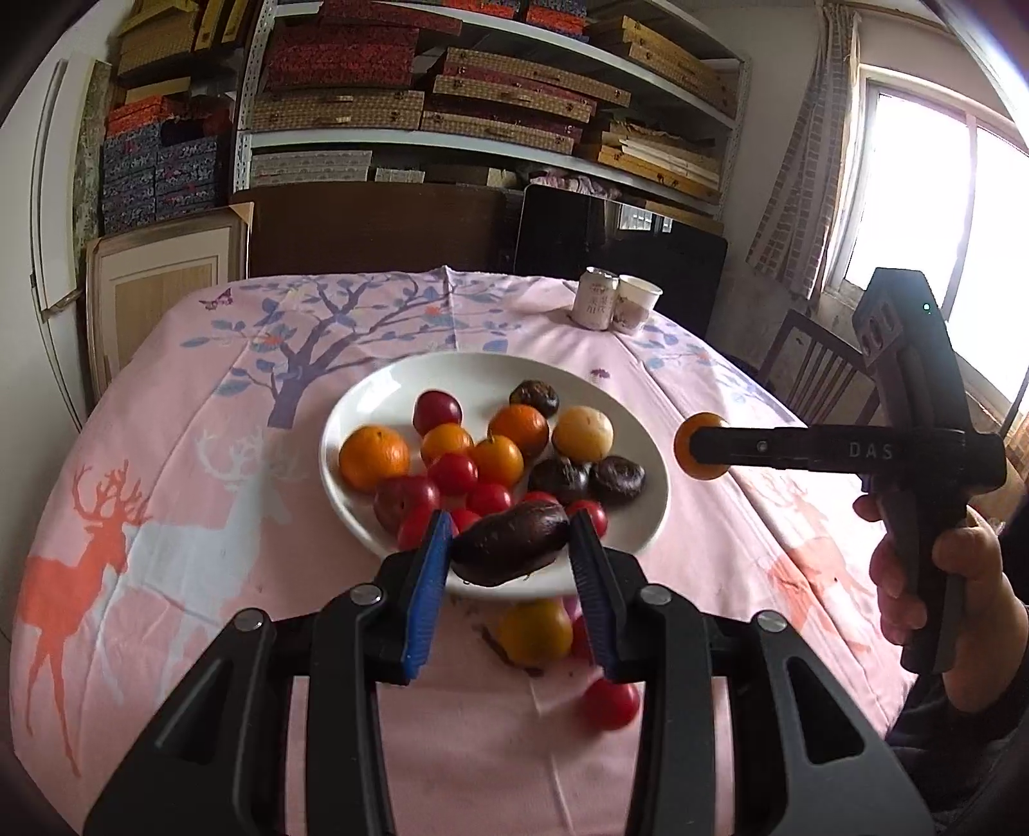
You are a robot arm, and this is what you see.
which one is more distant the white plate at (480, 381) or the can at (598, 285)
The can.
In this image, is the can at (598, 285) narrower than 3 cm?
No.
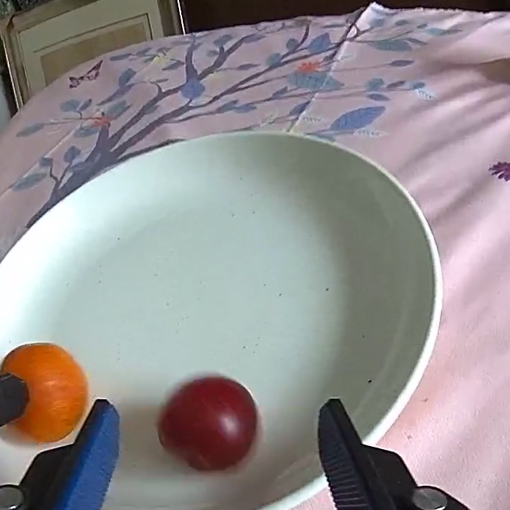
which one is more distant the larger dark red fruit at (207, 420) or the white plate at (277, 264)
The white plate.
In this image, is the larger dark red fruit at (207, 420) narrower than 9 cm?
Yes.
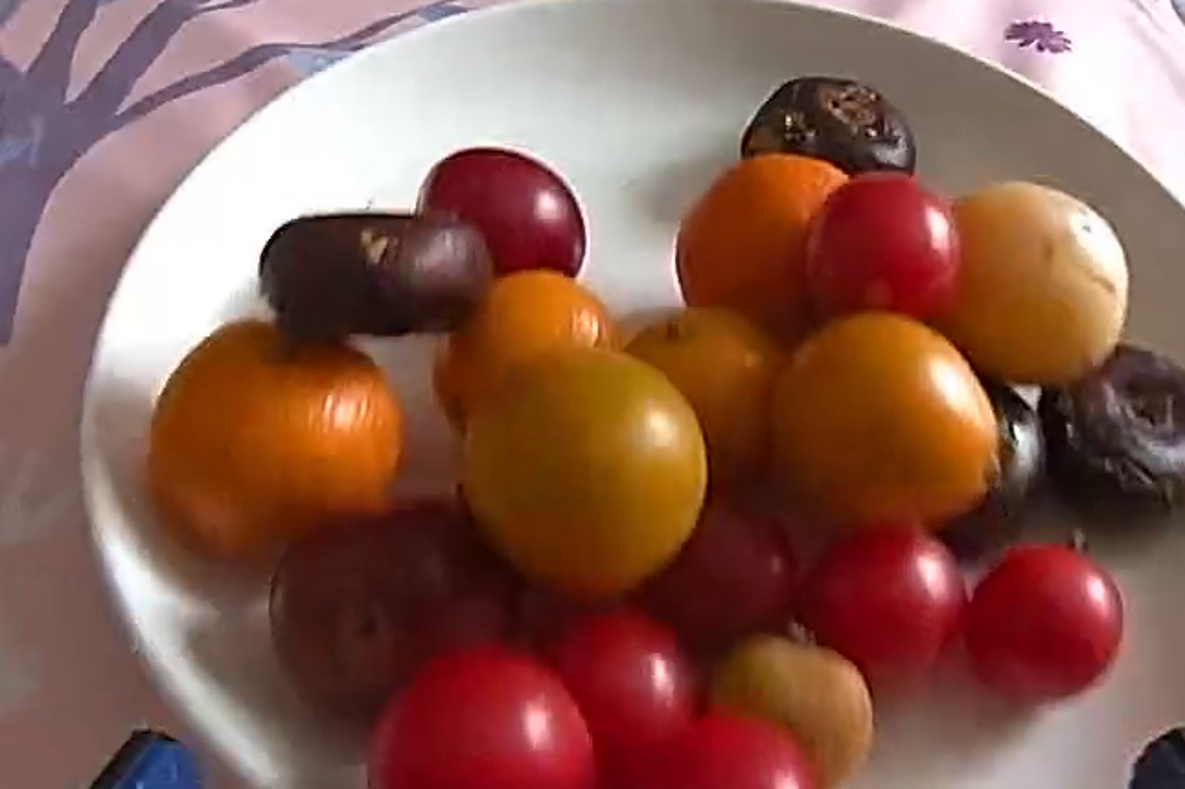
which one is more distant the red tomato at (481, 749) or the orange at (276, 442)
The orange.
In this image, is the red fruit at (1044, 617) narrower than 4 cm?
Yes.
